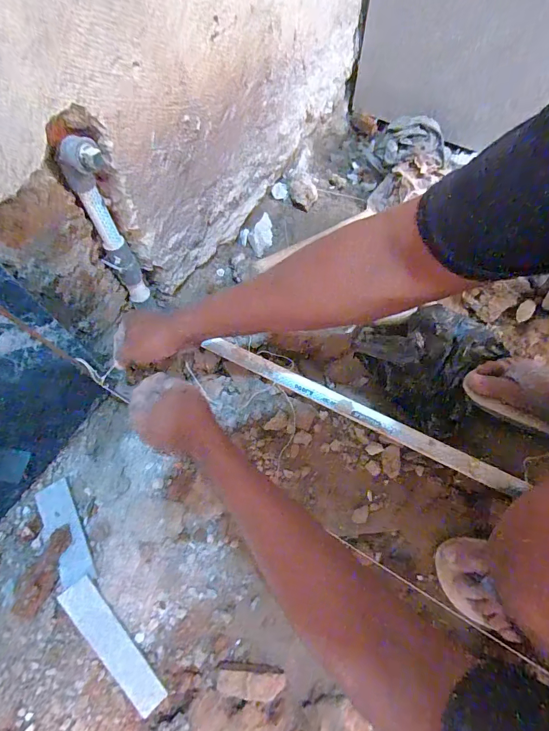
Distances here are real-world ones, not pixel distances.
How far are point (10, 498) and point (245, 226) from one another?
0.591m

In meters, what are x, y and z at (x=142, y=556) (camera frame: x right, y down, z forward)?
(-0.172, 0.250, 0.496)

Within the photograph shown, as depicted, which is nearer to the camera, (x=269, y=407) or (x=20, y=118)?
(x=20, y=118)

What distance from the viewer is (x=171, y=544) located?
505 millimetres

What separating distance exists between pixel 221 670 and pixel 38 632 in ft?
0.738

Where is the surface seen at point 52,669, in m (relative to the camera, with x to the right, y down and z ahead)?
(-0.262, 0.359, 0.448)

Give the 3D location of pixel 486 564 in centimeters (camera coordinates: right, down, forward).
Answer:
(27.0, 25.4, 48.4)

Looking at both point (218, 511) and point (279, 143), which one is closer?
point (218, 511)

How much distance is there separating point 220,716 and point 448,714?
26.5 centimetres

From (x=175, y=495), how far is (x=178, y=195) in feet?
1.399

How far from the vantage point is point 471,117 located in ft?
2.726

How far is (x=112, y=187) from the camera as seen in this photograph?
0.452 metres

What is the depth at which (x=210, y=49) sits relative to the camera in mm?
472

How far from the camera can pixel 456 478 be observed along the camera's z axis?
20.95 inches

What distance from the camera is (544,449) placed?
51.7cm

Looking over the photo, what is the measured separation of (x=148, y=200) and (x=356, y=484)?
48.7cm

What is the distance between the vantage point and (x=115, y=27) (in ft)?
1.172

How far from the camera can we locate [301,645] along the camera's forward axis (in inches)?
18.60

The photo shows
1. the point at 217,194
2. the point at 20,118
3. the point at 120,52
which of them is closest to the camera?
the point at 20,118

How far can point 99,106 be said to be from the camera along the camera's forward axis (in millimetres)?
382

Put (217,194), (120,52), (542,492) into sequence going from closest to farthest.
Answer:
(120,52) → (542,492) → (217,194)

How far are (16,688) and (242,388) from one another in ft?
1.475

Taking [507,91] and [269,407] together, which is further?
[507,91]
